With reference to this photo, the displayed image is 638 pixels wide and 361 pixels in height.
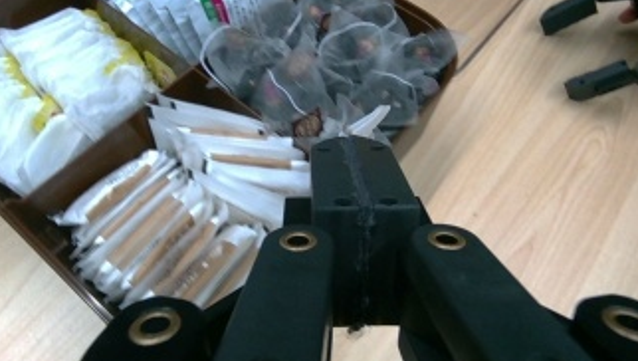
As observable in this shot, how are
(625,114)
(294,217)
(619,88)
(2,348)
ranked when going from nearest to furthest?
(294,217) → (2,348) → (619,88) → (625,114)

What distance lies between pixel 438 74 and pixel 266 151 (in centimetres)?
11.7

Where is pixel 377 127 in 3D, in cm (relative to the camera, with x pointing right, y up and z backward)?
(3.2, 2.9, -23.5)

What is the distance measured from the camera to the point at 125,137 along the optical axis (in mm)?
246

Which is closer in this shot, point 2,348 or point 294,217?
point 294,217

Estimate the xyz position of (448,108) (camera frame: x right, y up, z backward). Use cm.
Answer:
(9.8, 5.4, -32.3)

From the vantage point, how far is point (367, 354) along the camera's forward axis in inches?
9.50

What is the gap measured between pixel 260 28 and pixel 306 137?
0.083 meters

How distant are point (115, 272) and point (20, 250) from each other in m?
0.100

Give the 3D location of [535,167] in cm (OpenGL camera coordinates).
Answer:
(15.4, 0.9, -30.5)

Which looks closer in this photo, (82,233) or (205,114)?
(82,233)

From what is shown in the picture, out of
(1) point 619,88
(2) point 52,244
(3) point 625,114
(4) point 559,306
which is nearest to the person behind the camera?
(2) point 52,244

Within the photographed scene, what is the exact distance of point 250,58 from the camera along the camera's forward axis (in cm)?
25.2

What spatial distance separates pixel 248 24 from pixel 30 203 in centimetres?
15.7

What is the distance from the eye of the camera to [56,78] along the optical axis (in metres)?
0.264

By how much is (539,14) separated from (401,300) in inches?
15.00

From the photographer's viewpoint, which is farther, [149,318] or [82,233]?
[82,233]

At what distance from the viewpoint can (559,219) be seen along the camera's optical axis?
28.8 cm

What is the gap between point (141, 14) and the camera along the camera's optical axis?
10.96 inches

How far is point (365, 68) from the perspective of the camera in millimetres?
256

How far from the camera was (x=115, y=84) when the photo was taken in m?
0.274

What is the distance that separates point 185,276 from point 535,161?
250 mm

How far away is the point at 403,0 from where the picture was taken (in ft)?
0.929
